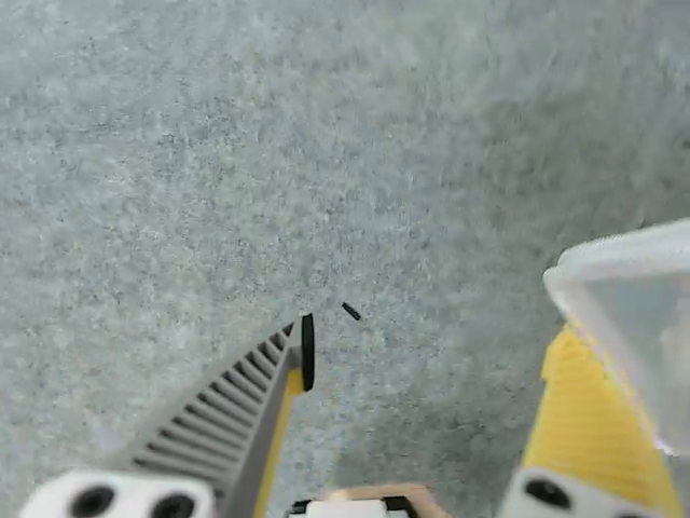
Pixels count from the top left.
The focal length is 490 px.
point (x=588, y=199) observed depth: 269 millimetres
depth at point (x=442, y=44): 270 millimetres
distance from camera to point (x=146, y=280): 272 millimetres
